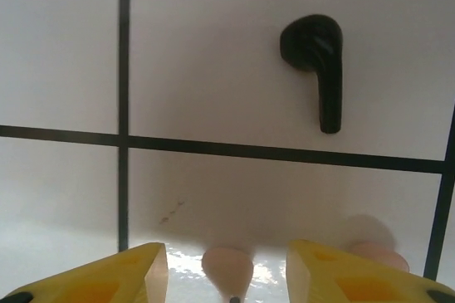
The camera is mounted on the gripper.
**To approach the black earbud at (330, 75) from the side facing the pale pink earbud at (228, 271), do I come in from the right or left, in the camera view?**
Left.

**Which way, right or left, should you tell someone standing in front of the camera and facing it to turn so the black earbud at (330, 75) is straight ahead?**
Left.

